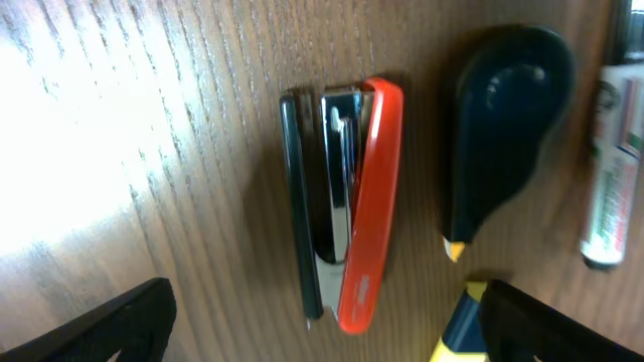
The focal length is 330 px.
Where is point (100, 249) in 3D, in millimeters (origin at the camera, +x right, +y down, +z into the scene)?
(-92, 28, 133)

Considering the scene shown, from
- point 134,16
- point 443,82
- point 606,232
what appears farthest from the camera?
point 606,232

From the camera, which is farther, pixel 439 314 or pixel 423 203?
pixel 439 314

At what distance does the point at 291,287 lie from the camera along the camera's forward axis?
0.154 meters

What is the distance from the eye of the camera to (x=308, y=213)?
0.406ft

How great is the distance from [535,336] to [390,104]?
7.4 centimetres

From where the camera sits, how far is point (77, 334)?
6.0 centimetres

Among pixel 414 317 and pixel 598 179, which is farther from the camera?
pixel 414 317

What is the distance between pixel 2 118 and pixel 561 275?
26.1 centimetres

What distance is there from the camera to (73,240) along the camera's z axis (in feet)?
0.426

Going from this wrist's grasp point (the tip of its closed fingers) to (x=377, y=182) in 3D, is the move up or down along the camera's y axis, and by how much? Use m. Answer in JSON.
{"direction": "up", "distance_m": 0.033}

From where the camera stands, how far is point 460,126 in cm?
12.1

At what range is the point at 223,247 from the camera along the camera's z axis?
14.1cm

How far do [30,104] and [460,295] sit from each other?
202mm

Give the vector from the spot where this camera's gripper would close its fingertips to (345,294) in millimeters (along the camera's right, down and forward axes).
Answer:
(9, 12, 38)

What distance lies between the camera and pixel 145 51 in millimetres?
109

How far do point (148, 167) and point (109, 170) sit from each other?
1.4 centimetres

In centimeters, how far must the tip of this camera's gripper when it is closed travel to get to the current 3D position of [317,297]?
4.2

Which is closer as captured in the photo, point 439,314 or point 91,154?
point 91,154

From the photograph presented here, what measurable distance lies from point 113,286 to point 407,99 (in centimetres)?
14.7

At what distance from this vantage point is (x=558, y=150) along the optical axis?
0.148m

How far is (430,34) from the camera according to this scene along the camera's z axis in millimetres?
121

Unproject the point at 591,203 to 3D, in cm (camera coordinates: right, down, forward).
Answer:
(12.6, 1.0, 15.3)

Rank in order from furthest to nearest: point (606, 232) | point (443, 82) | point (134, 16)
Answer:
point (606, 232)
point (443, 82)
point (134, 16)

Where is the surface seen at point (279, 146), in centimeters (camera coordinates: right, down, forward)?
(-1.8, -1.4, 12.8)

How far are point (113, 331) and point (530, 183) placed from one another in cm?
16.8

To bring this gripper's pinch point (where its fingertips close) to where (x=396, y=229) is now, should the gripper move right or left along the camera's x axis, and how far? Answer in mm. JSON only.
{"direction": "right", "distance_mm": 34}
